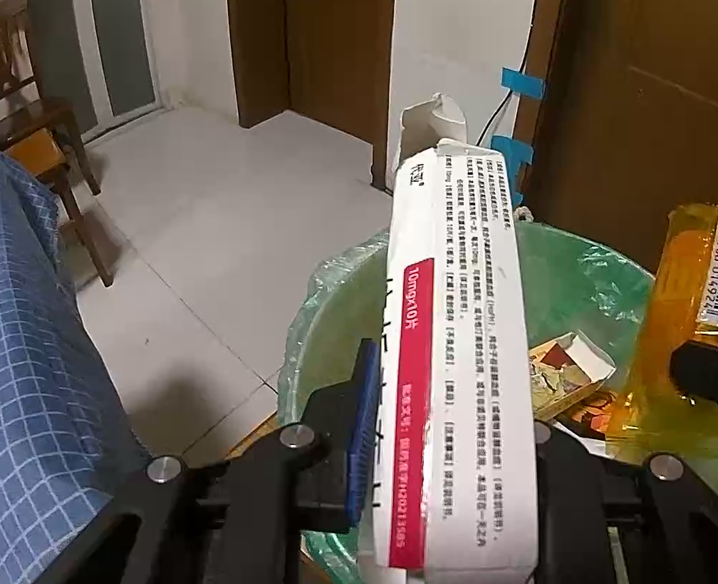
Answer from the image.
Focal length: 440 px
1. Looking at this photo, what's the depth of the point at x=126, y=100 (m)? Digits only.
1.99
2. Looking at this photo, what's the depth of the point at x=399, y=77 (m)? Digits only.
1.22
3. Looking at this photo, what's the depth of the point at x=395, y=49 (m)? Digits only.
1.17
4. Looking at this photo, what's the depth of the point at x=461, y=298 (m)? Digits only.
0.09
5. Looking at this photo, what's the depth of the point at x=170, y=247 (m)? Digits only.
1.38
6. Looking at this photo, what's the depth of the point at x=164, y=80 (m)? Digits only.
2.04
